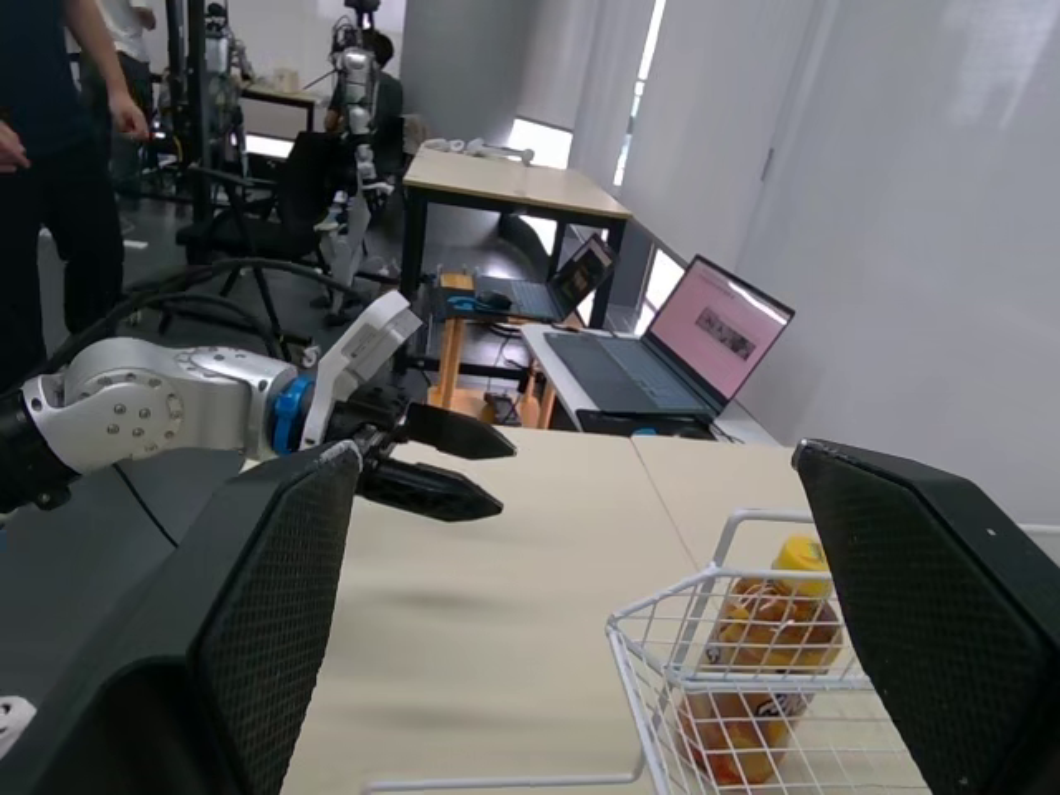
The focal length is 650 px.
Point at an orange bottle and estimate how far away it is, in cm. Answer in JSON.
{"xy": [774, 641], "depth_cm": 32.4}
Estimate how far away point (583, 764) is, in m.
0.365
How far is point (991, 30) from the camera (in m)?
0.868
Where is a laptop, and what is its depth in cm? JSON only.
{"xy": [716, 327], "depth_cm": 120.0}
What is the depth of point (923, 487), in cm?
7.6
